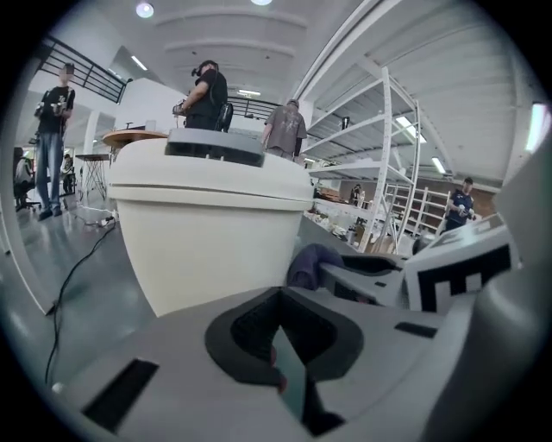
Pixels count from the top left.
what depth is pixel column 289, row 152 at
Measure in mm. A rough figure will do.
Its depth is about 1520 mm.
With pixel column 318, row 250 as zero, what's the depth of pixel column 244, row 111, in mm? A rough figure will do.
Pixel column 244, row 111 is farther by 3801 mm.
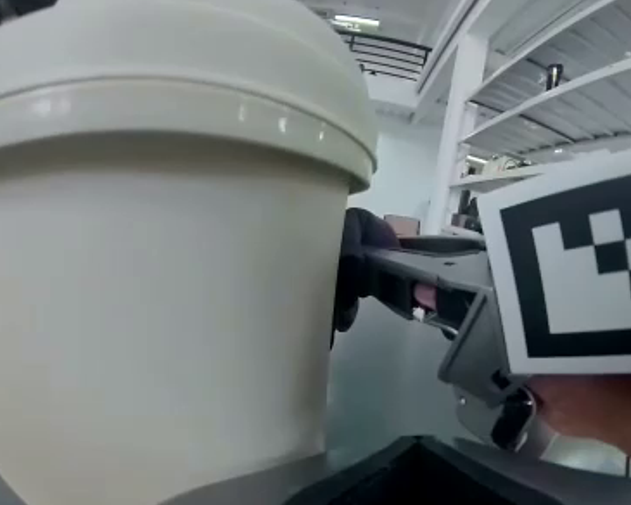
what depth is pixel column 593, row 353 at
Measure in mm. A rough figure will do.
Its depth is about 52 mm.
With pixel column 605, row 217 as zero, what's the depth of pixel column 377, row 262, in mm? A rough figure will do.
Pixel column 377, row 262 is farther by 105 mm.
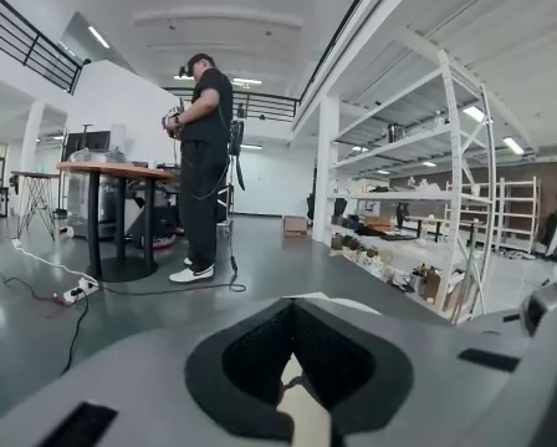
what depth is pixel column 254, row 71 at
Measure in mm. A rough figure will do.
Its depth is about 5791 mm.
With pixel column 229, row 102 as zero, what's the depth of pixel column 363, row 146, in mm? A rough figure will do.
Pixel column 363, row 146 is farther by 1453 mm.
